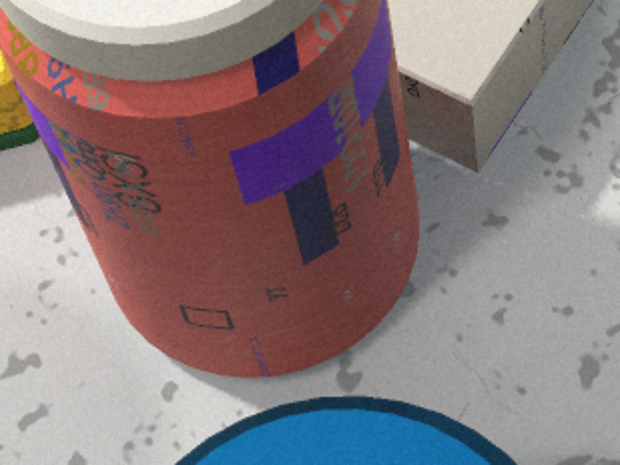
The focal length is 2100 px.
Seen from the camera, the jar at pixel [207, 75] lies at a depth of 349 millimeters.
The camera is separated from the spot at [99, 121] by 357 millimeters.
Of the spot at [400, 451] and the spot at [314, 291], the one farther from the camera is the spot at [314, 291].
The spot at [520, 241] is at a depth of 460 millimeters.
